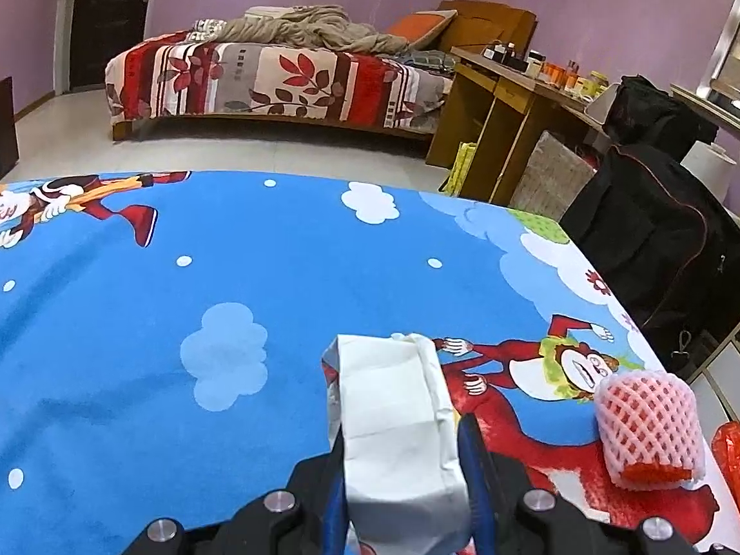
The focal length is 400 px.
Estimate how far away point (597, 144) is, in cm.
132.5
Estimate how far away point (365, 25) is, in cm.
235.2
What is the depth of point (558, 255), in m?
0.43
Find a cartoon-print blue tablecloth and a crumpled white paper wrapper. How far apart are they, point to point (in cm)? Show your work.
Cartoon-print blue tablecloth: pixel (122, 357), depth ≈ 19.4 cm
Crumpled white paper wrapper: pixel (395, 421), depth ≈ 10.5 cm
Difference in the image plane ≈ 17.0 cm
Depth difference = 19.4 - 10.5 = 8.9 cm
Straight-line distance = √(difference in the image plane² + depth difference²) = √(17.0² + 8.9²) = 19.2 cm
